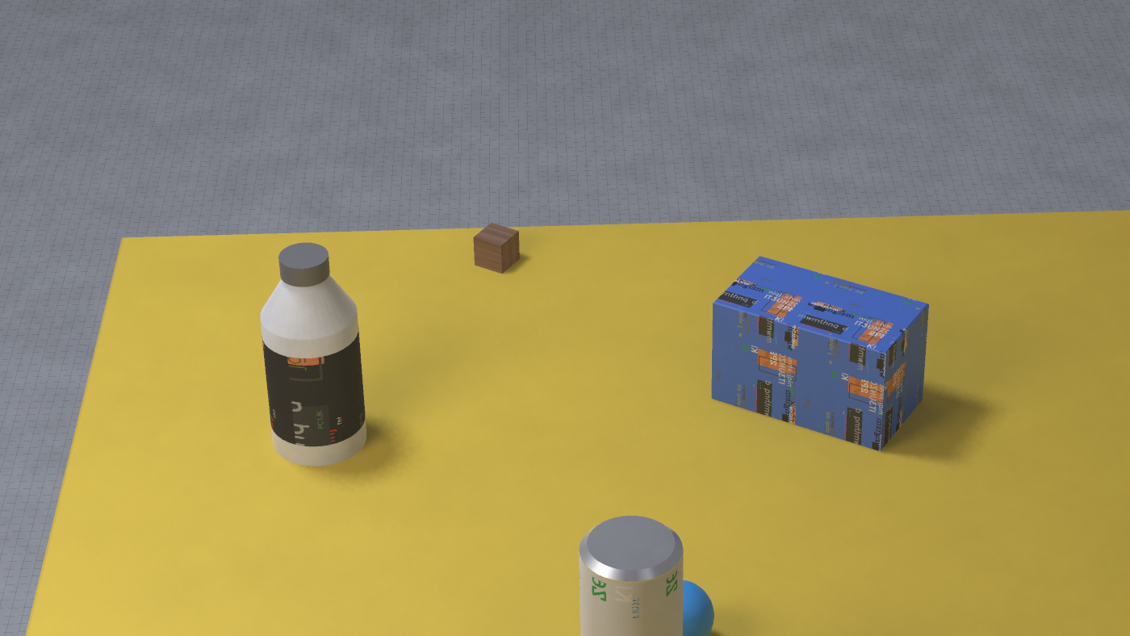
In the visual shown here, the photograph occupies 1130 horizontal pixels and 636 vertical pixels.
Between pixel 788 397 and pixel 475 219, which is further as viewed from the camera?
pixel 475 219

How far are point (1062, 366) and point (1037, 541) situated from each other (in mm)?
189

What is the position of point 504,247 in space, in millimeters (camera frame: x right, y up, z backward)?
(-42, 49, -1761)

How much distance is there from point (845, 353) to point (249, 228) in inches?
62.66

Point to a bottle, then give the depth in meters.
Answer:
[312,361], 1.542 meters

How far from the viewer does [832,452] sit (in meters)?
1.586

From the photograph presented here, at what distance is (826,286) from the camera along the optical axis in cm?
160.8

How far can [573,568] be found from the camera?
4.904 ft

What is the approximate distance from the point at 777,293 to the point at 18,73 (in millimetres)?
2016

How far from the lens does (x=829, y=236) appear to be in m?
1.801

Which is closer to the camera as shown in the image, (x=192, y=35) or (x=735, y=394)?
(x=735, y=394)

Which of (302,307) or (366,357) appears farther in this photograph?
(366,357)

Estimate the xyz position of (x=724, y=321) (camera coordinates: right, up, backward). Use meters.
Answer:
(0.100, -0.002, -1.599)

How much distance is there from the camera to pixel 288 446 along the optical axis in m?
1.583

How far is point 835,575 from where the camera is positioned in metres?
1.485

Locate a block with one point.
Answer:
(496, 248)

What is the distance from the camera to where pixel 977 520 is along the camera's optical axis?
1.526 m

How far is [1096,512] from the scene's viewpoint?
1.529 m

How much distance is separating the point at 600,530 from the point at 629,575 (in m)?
0.037
